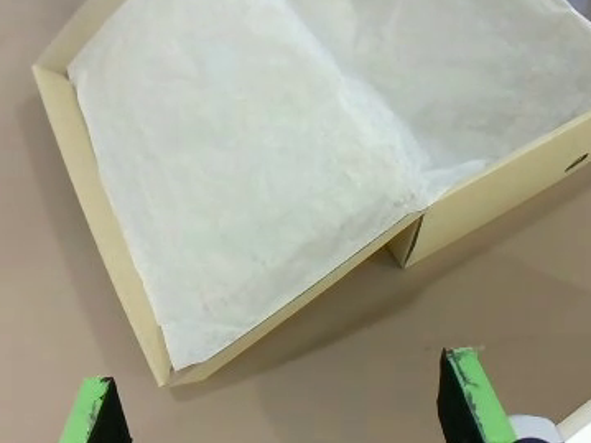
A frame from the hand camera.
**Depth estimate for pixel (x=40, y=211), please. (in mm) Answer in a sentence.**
In this image, the depth of pixel (x=40, y=211) is roughly 499 mm.

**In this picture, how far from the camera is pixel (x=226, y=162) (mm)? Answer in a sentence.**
The distance between the camera and pixel (x=226, y=162) comes out to 434 mm.

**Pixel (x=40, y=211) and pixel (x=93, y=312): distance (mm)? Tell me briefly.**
Straight-line distance, pixel (x=40, y=211) to pixel (x=93, y=312): 112 mm.

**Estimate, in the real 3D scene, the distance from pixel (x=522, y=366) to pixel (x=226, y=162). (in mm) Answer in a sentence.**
The direct distance between pixel (x=522, y=366) and pixel (x=226, y=162) works out to 272 mm.

